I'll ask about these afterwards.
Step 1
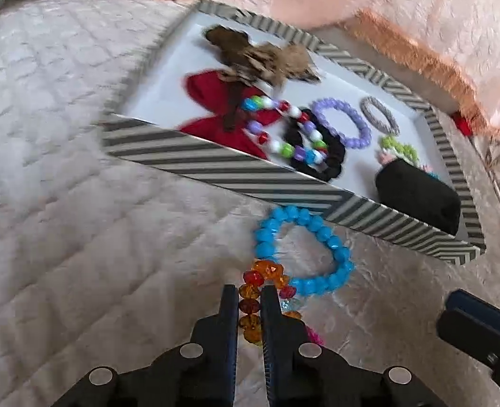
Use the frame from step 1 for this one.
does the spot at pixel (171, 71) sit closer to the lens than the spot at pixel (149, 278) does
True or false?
False.
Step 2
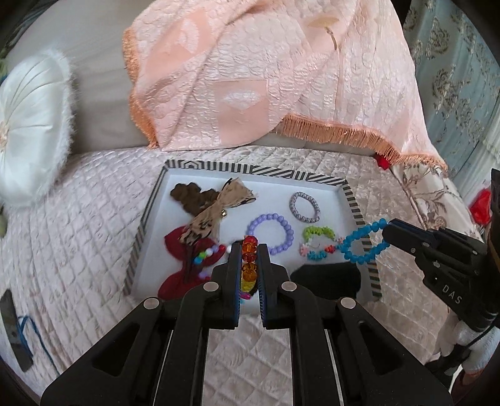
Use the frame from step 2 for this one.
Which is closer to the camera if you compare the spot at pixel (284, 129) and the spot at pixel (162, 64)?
The spot at pixel (162, 64).
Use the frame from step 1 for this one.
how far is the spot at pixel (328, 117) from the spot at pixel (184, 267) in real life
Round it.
0.20 metres.
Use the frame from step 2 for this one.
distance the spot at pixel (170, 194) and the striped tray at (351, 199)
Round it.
0.30 metres.
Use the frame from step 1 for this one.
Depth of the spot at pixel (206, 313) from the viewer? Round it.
0.14 metres.
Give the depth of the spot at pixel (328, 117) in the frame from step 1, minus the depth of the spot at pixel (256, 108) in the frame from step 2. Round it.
-0.06 metres.
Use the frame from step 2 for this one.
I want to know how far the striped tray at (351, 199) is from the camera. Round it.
0.31 metres.
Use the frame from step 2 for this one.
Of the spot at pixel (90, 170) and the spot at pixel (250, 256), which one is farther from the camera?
The spot at pixel (90, 170).
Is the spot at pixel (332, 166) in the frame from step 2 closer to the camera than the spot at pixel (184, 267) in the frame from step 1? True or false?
False.
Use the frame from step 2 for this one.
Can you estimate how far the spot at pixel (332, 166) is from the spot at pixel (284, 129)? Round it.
0.14 metres.
